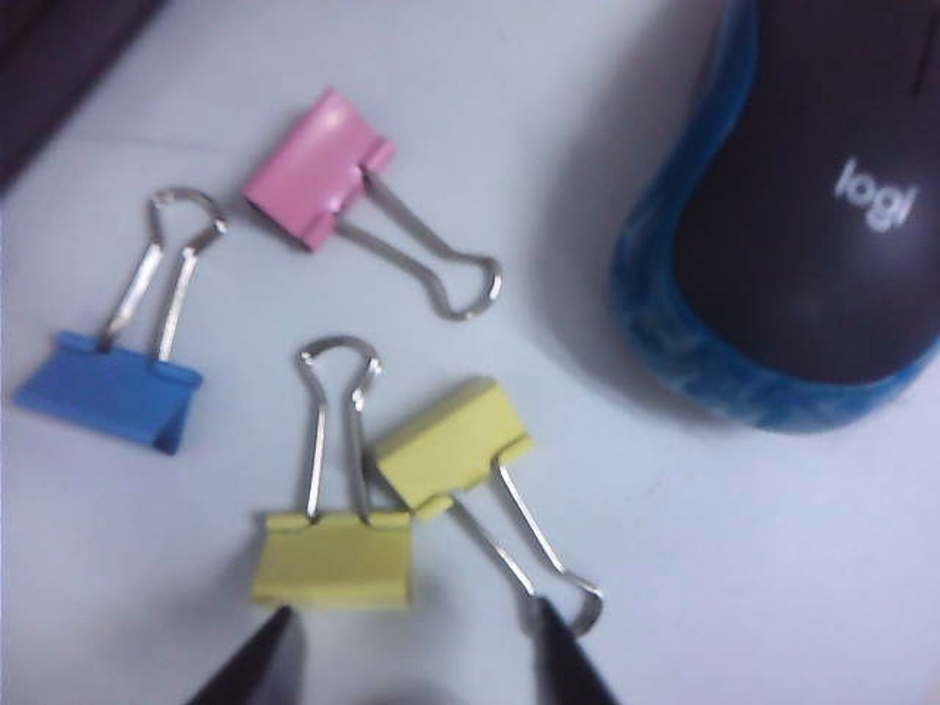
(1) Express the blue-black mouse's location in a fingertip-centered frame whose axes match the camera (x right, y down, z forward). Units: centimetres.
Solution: (5.3, -4.7, 0.5)
